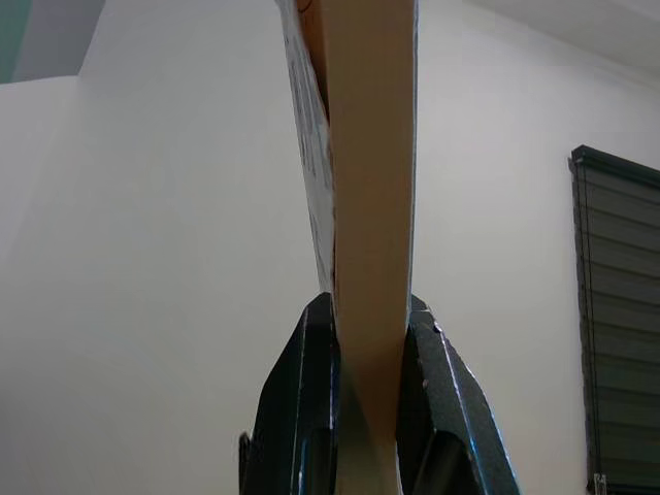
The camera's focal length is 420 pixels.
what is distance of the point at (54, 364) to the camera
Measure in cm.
80
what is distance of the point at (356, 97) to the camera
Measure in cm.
6
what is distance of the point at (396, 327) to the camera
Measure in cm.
7
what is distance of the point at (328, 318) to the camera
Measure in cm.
8
